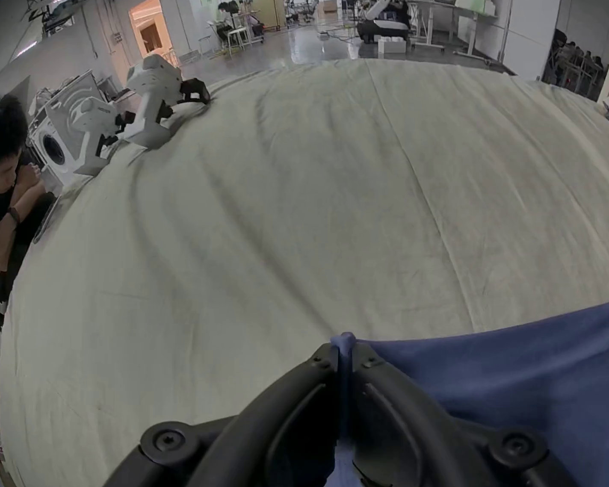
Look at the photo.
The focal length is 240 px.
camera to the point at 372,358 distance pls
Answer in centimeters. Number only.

8.6

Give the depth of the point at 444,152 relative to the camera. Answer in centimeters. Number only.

24.5

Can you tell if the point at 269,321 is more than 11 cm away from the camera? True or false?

true

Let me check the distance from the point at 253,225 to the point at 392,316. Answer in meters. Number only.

0.147

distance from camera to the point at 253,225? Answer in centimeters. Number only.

22.8

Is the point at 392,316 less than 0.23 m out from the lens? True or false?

true

